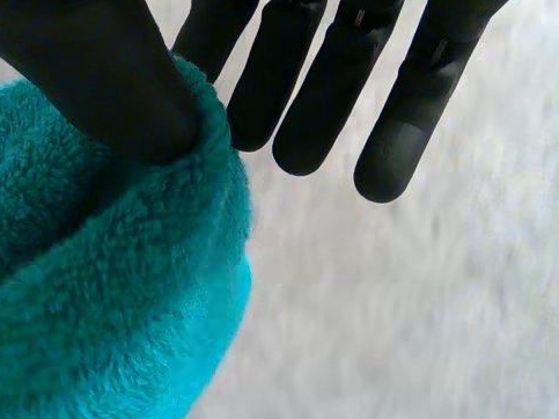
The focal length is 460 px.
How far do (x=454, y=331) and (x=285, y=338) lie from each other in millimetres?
227

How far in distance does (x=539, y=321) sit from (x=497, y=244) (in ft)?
0.369

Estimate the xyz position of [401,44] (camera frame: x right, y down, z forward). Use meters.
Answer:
(0.181, -0.248, 0.689)

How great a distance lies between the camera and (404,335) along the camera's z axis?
2.086 ft

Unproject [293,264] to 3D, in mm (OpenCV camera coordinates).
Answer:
(18, 76, 641)

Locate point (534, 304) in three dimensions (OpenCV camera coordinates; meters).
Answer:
(0.341, 0.128, 0.647)

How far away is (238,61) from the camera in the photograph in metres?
0.674

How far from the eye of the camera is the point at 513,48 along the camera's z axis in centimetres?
69.1

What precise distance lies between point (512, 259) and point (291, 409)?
362 mm

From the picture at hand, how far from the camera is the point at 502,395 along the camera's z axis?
632 mm

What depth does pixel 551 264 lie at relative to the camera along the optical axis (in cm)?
65.5

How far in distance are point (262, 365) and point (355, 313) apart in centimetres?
14.5

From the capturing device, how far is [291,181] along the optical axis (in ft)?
2.151

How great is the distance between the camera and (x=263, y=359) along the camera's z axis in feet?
2.051

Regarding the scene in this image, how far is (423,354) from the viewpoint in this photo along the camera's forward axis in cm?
63.4

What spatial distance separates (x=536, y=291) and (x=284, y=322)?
0.344 m

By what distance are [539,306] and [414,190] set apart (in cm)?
22.4

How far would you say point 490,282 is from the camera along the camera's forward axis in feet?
2.128
